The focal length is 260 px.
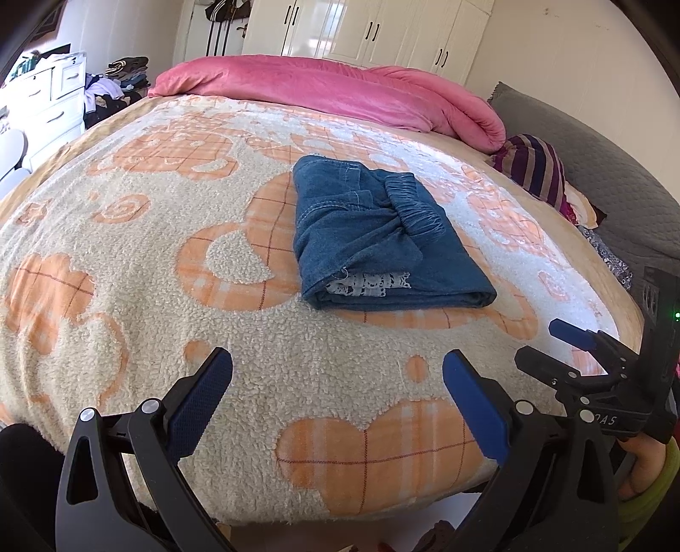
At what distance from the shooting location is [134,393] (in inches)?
4.13

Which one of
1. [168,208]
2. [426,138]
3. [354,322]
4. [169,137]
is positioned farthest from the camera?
[426,138]

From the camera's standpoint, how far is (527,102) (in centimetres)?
124.4

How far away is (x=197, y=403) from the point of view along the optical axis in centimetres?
7.5

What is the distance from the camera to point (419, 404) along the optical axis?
0.513 ft

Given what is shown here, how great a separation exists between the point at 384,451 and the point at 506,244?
0.371 metres

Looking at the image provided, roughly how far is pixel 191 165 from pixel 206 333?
0.253 m

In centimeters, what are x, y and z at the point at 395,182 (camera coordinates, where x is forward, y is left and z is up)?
(24.2, -5.6, 9.7)

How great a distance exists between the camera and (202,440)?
109 mm

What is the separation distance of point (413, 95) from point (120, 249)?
108.3cm

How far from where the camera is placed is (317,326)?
0.177 m

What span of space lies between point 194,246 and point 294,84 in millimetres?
743

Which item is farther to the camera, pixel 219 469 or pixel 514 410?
pixel 219 469

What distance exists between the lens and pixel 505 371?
0.186 meters

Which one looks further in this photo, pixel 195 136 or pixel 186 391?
pixel 195 136

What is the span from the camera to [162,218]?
20.6cm

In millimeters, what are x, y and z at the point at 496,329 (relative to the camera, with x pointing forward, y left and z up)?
(217, -153, -48)

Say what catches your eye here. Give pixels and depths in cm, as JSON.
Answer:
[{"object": "rolled pink duvet", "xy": [340, 89], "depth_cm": 69.0}, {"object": "blue denim pants", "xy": [378, 238], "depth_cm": 17.9}, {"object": "striped pillow", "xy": [540, 174], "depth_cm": 81.9}]
